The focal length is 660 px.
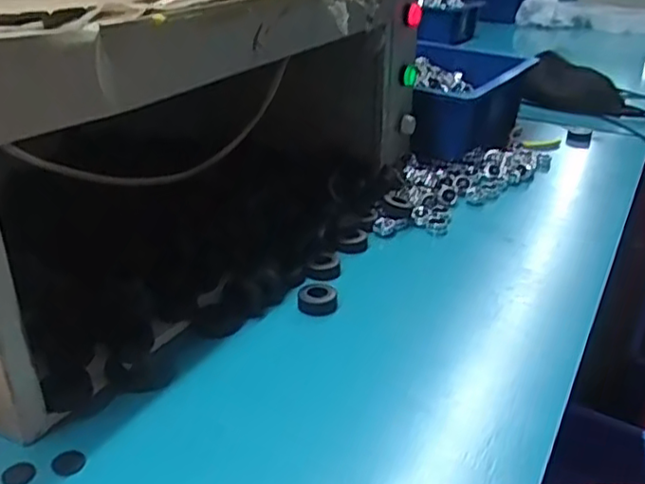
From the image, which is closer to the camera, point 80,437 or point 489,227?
point 80,437

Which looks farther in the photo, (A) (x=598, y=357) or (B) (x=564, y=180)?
(A) (x=598, y=357)

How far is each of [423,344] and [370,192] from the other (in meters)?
0.378

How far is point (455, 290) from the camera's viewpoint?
2.193 ft

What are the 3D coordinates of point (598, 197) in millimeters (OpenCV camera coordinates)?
(409, -65, 974)

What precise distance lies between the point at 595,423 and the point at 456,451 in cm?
37.4

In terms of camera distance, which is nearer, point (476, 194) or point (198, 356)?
point (198, 356)

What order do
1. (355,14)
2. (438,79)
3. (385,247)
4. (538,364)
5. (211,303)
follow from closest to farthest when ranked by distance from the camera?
(538,364) → (211,303) → (385,247) → (355,14) → (438,79)

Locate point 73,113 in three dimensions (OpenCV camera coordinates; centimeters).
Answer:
(-17.1, -8.8, 45.1)

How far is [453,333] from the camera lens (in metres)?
0.611

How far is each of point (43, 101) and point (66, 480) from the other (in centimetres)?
25.4

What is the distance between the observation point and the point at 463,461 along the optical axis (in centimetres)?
45.9

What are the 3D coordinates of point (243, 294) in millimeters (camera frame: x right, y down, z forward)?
(-75, 50, 620)

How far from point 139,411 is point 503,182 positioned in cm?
65.2

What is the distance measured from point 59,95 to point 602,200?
798 mm

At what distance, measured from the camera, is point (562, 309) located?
2.134 ft

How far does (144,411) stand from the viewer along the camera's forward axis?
1.669 ft

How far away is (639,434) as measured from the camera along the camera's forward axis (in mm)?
764

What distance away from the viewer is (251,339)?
1.967ft

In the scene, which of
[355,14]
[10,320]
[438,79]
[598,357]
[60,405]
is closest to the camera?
[10,320]

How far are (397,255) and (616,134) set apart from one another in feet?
2.568

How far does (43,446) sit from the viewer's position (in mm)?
472

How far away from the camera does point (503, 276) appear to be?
2.305 ft
